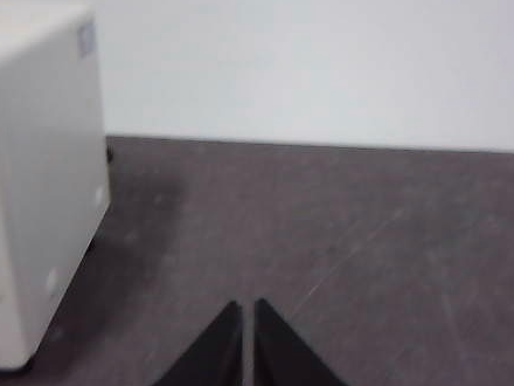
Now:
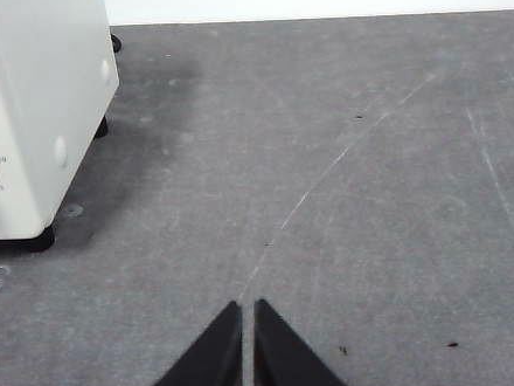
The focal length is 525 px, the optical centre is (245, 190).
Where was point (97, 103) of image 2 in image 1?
[87, 226]
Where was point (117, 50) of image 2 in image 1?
[109, 161]
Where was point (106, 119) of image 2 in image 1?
[94, 239]
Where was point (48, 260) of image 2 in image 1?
out of view
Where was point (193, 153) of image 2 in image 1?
[174, 278]
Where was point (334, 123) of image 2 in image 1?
[308, 255]
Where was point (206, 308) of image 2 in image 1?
out of view
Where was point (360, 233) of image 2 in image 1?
hidden
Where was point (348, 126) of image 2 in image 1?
[320, 260]
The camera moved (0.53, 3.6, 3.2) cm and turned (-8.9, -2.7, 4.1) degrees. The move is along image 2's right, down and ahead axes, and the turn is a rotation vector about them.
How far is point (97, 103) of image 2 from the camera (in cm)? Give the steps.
Same point in image 1: (87, 226)
Lens distortion: small
Without the rotation = (87, 226) rotated by (8.9, 2.7, -4.1) degrees = (114, 155)
Parallax in y = 155 − 103 = 52 px
Pixels from centre = 155 − 190 = -35 px
Depth = (focal length × move down − pixels from centre × move ahead) ÷ parallax = (525 × 3.6 − (-35) × 3.2) ÷ 52 = (1890 − (-112)) ÷ 52 = 2002 ÷ 52 = 38.5 cm
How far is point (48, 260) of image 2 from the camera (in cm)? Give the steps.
Same point in image 1: out of view, so can't triangulate
Depth ≈ 31.2 cm
